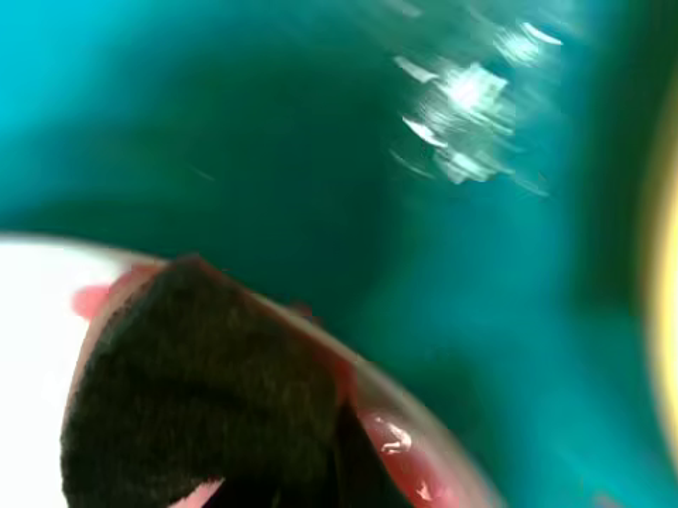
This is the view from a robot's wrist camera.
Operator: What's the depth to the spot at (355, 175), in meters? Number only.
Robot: 0.093
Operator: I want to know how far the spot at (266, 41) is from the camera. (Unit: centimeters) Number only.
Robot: 8.7
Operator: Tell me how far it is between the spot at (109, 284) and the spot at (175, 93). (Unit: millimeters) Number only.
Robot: 42
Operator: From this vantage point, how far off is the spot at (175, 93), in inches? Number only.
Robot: 3.5
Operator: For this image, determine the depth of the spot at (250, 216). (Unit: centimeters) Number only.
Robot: 9.2
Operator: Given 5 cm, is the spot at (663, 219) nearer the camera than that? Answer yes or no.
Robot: no
